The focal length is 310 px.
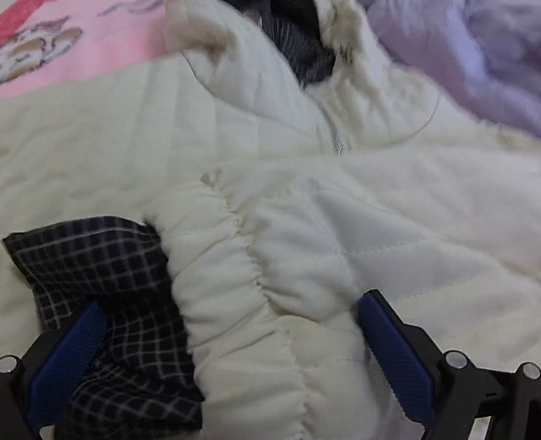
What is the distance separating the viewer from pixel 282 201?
0.348 feet

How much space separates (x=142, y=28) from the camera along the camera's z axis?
0.33 m

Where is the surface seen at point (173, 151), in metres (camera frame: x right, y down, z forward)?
(-0.048, -0.034, 0.147)

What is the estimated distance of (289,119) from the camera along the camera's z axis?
0.18 metres

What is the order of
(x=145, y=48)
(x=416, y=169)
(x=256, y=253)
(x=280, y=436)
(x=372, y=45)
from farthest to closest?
(x=145, y=48)
(x=372, y=45)
(x=416, y=169)
(x=256, y=253)
(x=280, y=436)

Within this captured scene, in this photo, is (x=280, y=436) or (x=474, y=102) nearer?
(x=280, y=436)

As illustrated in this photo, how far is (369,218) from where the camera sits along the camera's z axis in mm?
113

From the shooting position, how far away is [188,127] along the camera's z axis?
0.16 m

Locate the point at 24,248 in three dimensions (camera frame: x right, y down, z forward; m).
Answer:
(-0.088, 0.011, 0.086)

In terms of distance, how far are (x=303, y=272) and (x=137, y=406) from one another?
6.6 cm

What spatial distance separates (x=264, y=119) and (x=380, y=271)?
110 millimetres

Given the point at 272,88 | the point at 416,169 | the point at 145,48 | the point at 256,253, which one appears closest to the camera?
the point at 256,253

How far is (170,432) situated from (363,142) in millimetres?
189

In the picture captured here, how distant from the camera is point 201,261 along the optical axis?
8.9cm

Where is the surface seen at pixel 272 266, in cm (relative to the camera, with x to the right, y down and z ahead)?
(0.1, 1.4, 9.5)

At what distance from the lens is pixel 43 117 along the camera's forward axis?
13.5cm

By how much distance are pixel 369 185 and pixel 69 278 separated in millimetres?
125

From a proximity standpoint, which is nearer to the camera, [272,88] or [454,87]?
[272,88]

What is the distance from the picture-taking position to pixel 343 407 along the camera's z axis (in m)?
0.08

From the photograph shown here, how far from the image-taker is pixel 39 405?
0.163ft

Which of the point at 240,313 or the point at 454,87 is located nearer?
the point at 240,313

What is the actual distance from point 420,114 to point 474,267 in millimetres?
143

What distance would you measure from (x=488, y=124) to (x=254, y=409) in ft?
1.20
